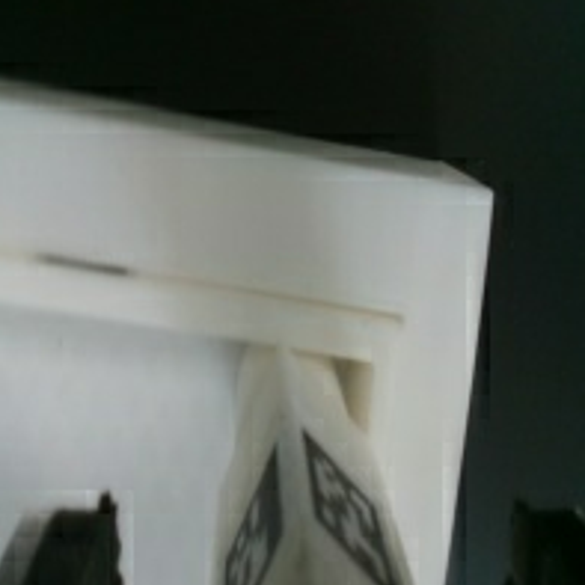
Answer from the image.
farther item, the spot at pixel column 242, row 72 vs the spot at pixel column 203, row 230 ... The spot at pixel column 242, row 72
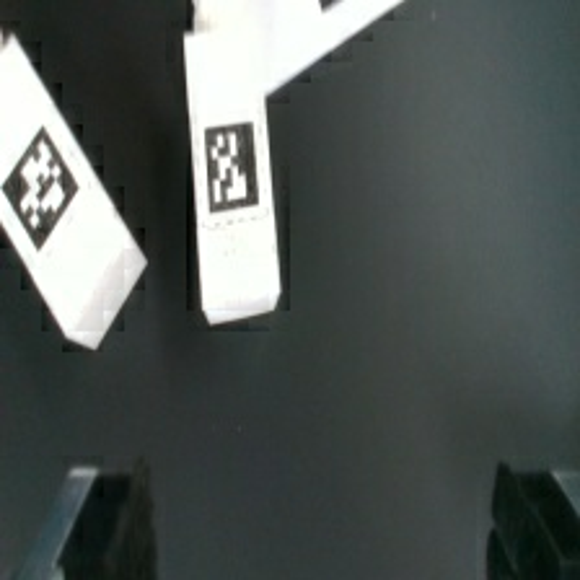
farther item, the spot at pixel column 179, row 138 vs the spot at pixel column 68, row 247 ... The spot at pixel column 179, row 138
